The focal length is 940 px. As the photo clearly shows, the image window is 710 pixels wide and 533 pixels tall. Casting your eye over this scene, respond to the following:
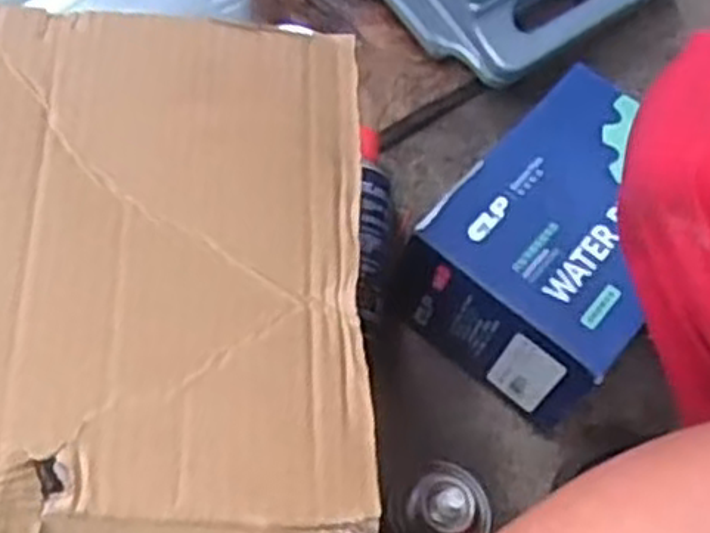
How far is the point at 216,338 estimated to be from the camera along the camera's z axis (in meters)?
0.399

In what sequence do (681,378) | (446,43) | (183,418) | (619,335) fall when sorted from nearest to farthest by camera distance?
(183,418) → (681,378) → (619,335) → (446,43)

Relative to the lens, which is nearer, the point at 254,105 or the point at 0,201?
the point at 0,201

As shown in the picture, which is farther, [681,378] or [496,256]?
[496,256]

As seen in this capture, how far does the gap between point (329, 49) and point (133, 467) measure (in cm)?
22.9

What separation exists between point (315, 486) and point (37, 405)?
0.113 meters

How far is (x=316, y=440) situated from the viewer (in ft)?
1.275

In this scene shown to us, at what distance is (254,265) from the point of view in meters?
0.418

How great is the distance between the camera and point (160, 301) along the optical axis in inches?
15.75

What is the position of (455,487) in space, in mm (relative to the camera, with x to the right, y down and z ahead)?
(53, 118, 517)

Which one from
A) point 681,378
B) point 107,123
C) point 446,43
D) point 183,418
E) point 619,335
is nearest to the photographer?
point 183,418

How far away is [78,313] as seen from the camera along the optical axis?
0.389 meters

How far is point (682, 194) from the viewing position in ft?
1.295

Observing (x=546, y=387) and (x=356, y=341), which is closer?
(x=356, y=341)

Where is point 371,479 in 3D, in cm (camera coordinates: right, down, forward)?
(0.6, 8.6, 38.9)

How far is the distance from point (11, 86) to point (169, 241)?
108mm

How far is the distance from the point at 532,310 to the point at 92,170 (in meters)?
0.330

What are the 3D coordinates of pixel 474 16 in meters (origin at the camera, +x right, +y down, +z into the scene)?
(0.098, -0.206, 0.777)

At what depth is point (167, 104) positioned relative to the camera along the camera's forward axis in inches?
17.31

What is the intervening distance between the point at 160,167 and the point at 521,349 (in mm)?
334

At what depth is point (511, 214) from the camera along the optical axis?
0.671 meters

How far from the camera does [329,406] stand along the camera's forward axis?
0.398 metres

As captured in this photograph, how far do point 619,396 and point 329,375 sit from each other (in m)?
0.403
